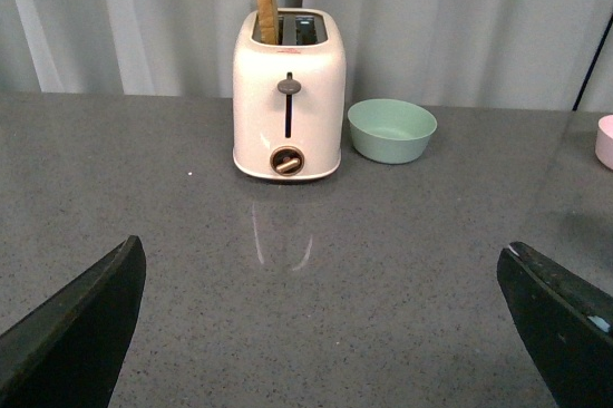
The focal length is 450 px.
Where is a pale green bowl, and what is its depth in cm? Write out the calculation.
Position in the image: (386, 122)
Endpoints: (351, 131), (434, 131)
Size in the image = 434 - 351 = 83 px
Physical size ≈ 11.5 cm
Depth = focal length · physical size / size in the image = 450 · 11.5 / 83 = 62.3 cm
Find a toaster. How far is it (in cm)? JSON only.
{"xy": [290, 85], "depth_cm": 45.4}
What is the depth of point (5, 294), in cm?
39.9
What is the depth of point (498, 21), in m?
0.684
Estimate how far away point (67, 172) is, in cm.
57.1
